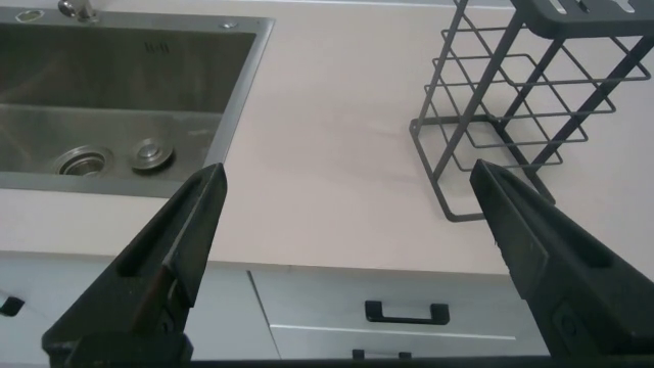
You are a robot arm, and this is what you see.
(1) How far does pixel [48, 24] lie from the point of view of this shot? In cm, please. Reply in plain English.
Solution: The depth is 54.0cm.
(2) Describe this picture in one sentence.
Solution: A black two-fingered gripper is held over a pale kitchen counter with a metal sink on the left and a dark wire rack on the right, above white drawers with black handles.
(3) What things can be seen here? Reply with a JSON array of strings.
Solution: ["metal sink", "sink drain", "faucet base", "countertop", "dark wire rack", "white drawers", "black handles", "black gripper fingers"]
(4) Determine whether the black drawer handle located at [407, 320] is located at a distance greater than 90cm from the camera. Write 1 for yes and 0 for no.
Solution: 0
(5) How far is the black drawer handle located at [407, 320] away from pixel [338, 299]? In cm, please. Reply in plain English.
Solution: Estimated: 9.2cm.
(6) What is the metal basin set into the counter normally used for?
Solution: Washing dishes and hands
(7) How far does the camera sit from pixel [338, 299]? In cm, please. Reply in plain English.
Solution: Approximately 35.7cm.
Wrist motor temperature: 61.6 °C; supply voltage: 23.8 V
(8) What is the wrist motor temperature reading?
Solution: 61.6 °C
